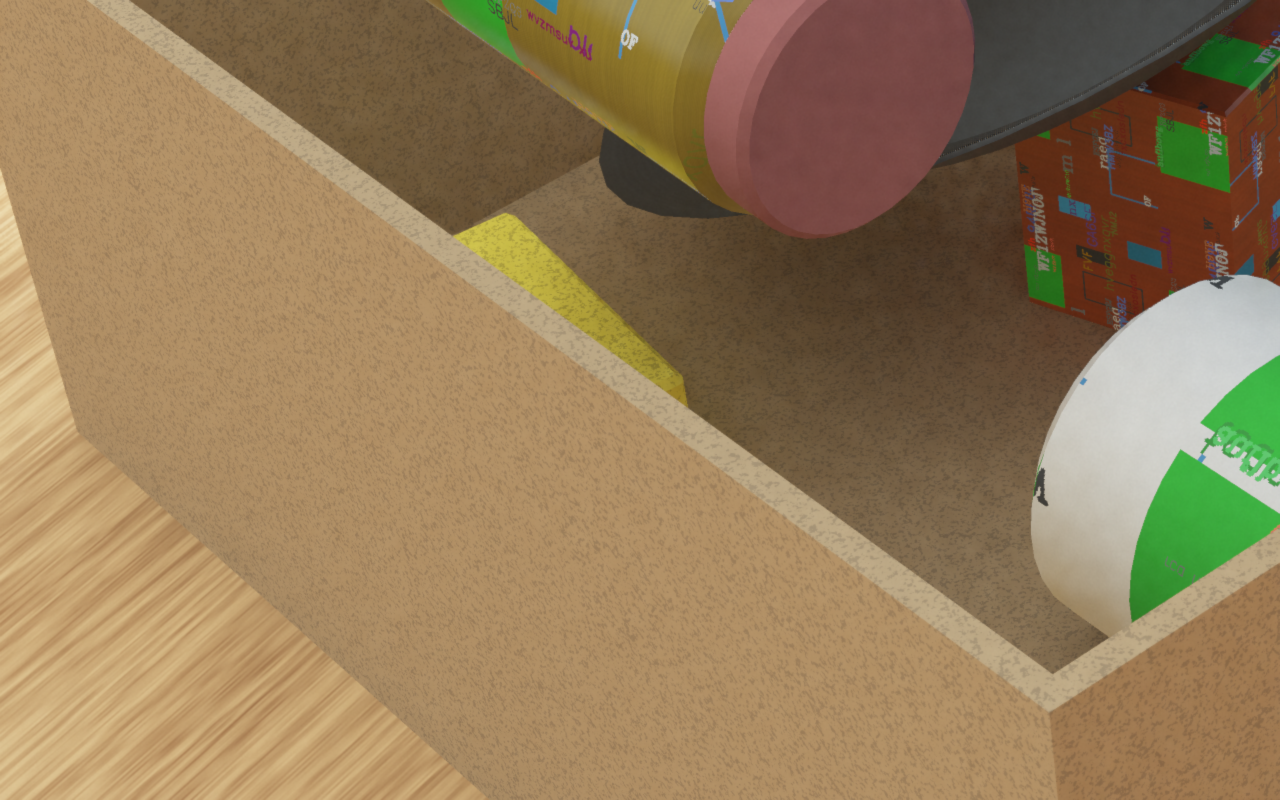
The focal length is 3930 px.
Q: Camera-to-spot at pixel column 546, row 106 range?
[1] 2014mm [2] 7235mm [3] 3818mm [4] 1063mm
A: [4]
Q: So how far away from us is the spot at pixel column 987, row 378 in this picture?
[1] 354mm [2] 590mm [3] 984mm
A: [3]
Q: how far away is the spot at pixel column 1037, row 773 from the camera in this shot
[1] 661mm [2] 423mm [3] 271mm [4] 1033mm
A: [1]
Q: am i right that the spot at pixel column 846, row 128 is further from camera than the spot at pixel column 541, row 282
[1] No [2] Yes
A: [1]
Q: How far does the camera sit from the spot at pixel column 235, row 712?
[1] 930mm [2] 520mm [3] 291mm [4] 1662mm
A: [1]
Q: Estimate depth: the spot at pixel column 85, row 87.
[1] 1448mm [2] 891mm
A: [2]
